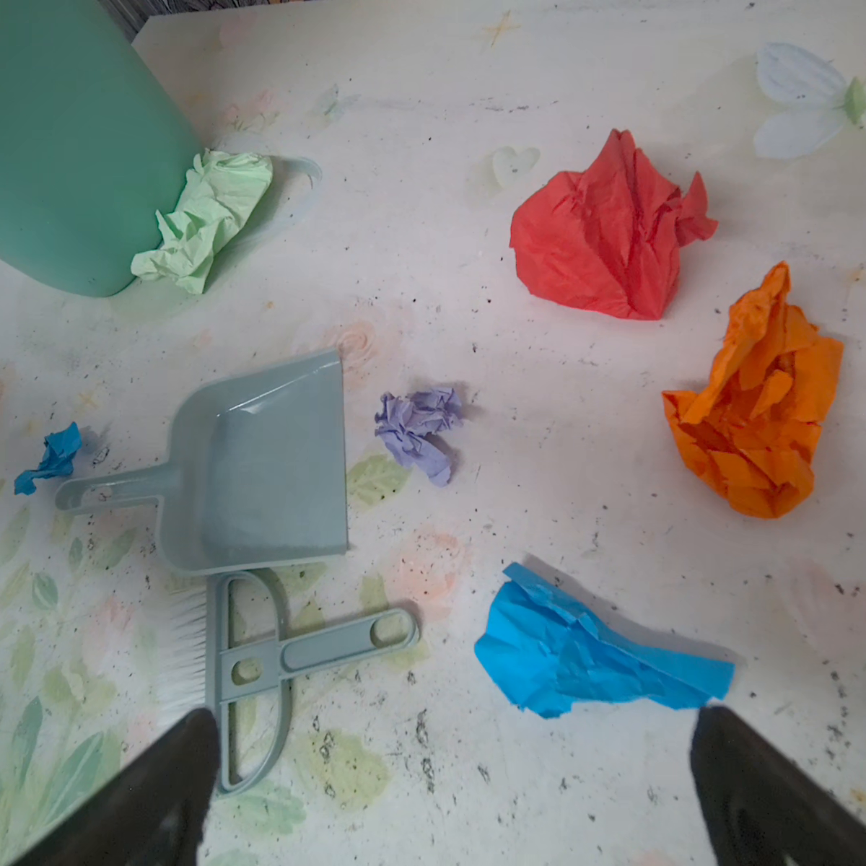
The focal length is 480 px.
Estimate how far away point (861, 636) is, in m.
0.187
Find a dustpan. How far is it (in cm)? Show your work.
Position in the image: (247, 488)
Edges: (56, 495), (344, 451)
Size in the image = sqrt((344 - 56)^2 + (495 - 451)^2) = 291 px
Actual size ≈ 18.7 cm
Distance = focal length * actual size / size in the image = 480 * 18.7 / 291 = 30.8 cm
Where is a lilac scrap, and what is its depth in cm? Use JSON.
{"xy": [415, 416], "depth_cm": 26.3}
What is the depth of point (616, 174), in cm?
23.3
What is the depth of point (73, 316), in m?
0.443
